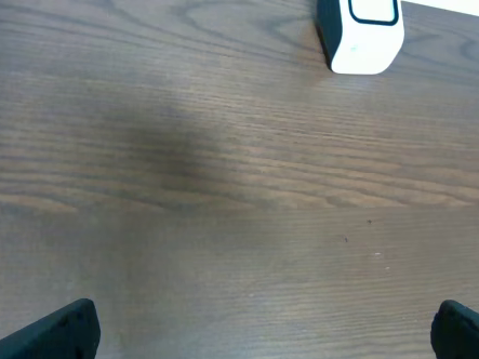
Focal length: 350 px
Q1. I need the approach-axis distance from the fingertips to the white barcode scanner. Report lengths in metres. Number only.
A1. 0.381

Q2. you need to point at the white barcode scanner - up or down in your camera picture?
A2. up

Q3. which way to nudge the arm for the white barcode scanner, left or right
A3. right

